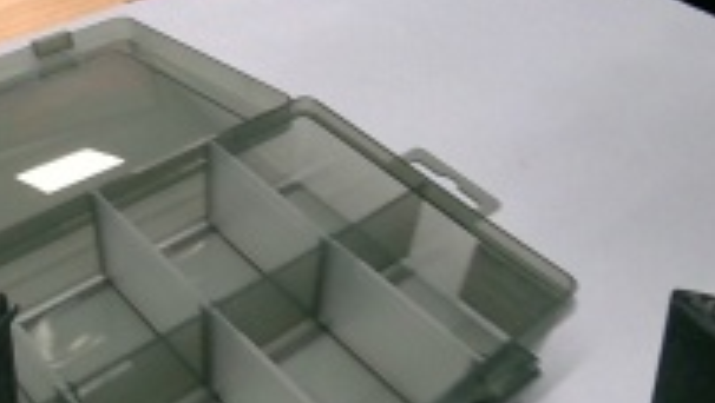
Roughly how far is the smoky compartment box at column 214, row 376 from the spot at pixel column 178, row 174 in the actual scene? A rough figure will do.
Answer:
~8 cm
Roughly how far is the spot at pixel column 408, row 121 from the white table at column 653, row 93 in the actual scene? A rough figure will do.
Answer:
~14 cm
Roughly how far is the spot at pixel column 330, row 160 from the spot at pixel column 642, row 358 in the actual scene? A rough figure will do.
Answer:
~14 cm
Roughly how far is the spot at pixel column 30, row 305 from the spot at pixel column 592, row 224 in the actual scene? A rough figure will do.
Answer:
~23 cm
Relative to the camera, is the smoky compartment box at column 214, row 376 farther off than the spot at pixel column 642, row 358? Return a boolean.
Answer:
false
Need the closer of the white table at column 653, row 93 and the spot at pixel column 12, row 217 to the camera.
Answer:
the spot at pixel column 12, row 217
